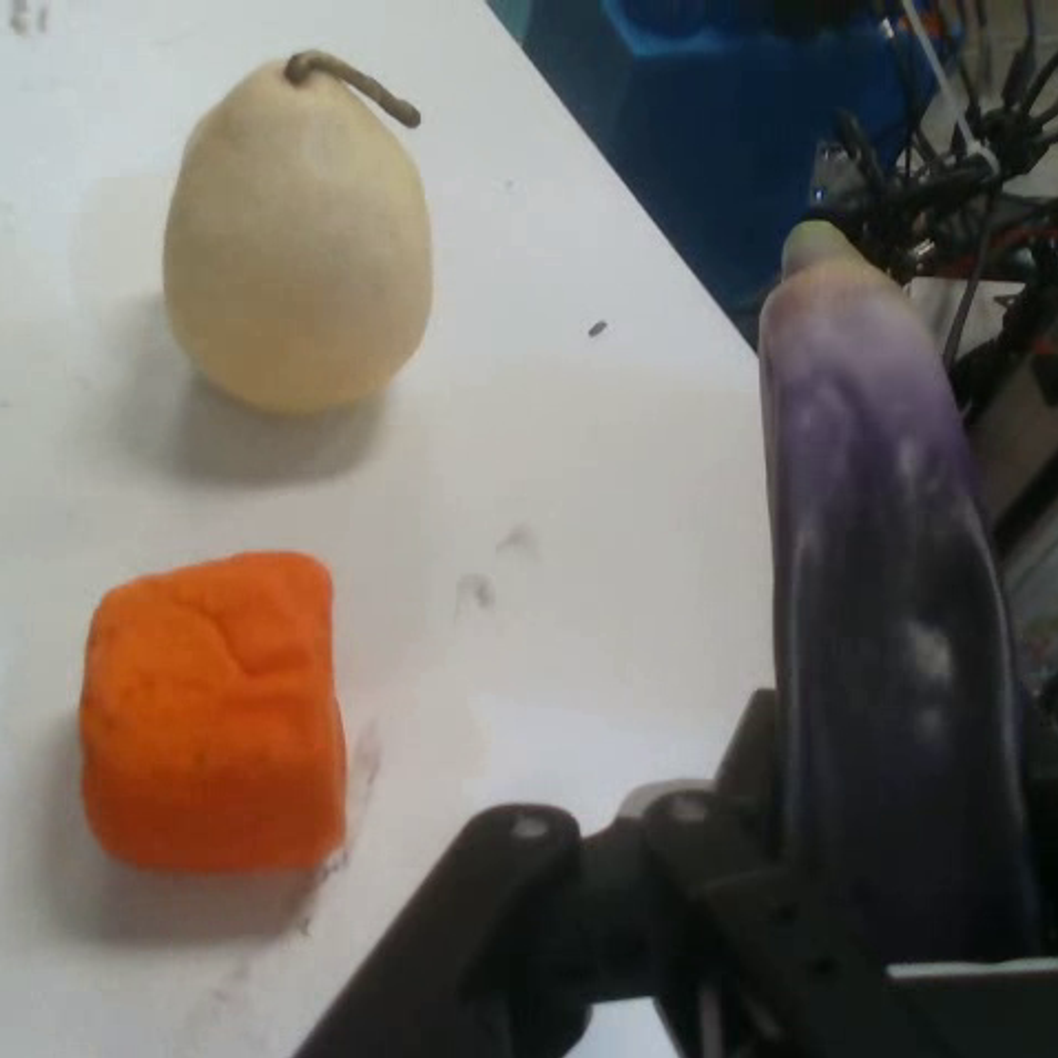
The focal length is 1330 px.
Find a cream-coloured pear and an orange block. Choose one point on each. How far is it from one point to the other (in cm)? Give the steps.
Cream-coloured pear: at (297, 233), depth ≈ 30.5 cm
Orange block: at (211, 707), depth ≈ 25.3 cm
Gap across the image ≈ 10.1 cm
Depth gap = 30.5 - 25.3 = 5.2 cm
Distance = sqrt(gap across the image^2 + depth gap^2) = sqrt(10.1^2 + 5.2^2) = 11.4 cm
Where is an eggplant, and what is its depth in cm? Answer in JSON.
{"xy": [886, 620], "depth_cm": 16.0}
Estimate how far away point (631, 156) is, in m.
0.980
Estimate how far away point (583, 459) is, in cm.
38.2
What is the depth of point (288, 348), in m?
0.322
